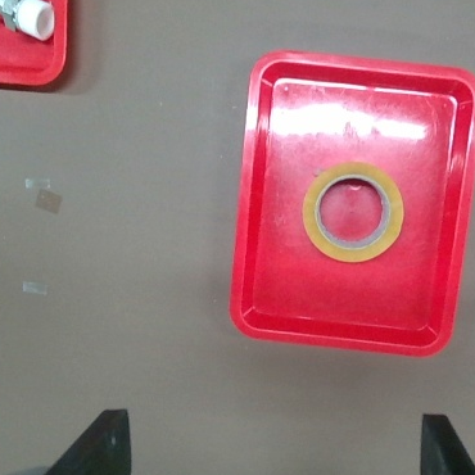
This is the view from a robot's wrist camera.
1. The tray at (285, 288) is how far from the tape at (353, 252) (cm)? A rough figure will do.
10 cm
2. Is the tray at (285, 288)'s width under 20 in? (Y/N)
Y
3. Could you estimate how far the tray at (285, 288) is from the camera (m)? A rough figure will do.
0.61 m
